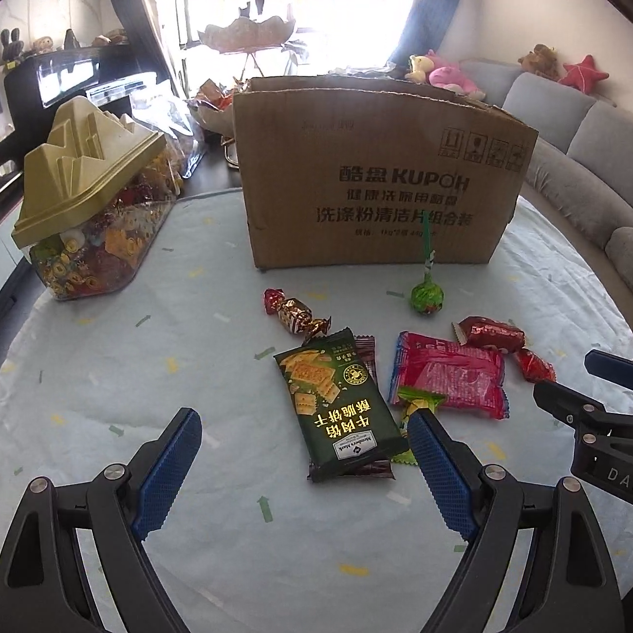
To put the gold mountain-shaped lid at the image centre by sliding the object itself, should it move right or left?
right
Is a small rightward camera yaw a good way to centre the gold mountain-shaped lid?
no
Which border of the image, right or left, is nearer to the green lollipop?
right
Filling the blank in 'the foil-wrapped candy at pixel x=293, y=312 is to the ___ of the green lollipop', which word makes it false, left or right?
right
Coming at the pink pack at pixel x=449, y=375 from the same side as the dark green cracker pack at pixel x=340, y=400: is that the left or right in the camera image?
left
